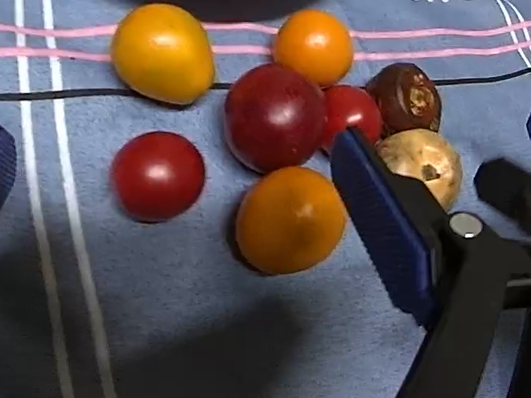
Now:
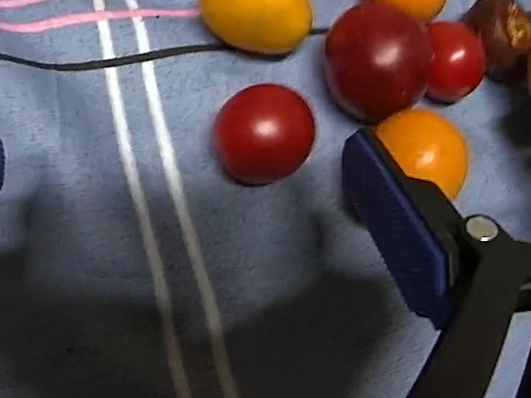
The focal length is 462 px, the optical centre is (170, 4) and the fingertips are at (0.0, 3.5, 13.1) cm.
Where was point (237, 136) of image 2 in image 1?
[131, 177]
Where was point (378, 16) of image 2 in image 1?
[278, 77]
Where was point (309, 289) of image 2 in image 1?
[193, 320]
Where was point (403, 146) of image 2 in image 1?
[285, 199]
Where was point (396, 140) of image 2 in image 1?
[283, 192]
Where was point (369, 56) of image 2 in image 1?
[265, 115]
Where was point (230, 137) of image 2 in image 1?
[124, 178]
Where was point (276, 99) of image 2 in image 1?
[171, 147]
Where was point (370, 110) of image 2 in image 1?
[261, 163]
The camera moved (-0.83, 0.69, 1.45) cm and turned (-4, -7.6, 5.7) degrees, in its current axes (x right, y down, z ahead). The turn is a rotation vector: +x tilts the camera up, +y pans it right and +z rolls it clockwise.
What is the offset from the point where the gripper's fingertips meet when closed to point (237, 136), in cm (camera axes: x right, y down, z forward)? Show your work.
Same point in image 1: (131, 177)
Lens distortion: too large to triangulate
Depth by eye ≈ 13.1 cm
Right of the camera ≈ 2.0 cm
Down from the camera ≈ 3.9 cm
Offset = (right, down, depth) - fingertips = (2.0, 3.9, 13.1) - (0.0, 3.5, 13.1) = (2.0, 0.4, 0.0) cm
Is that point where the fingertips would close? maybe
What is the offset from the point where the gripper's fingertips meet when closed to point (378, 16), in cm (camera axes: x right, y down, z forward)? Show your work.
Same point in image 1: (278, 77)
Lens distortion: too large to triangulate
Depth by eye ≈ 14.2 cm
Right of the camera ≈ 6.9 cm
Down from the camera ≈ 0.4 cm
Offset = (right, down, depth) - fingertips = (6.9, 0.4, 14.2) - (0.0, 3.5, 13.1) = (6.9, -3.1, 1.1) cm
Is that point where the fingertips would close? no
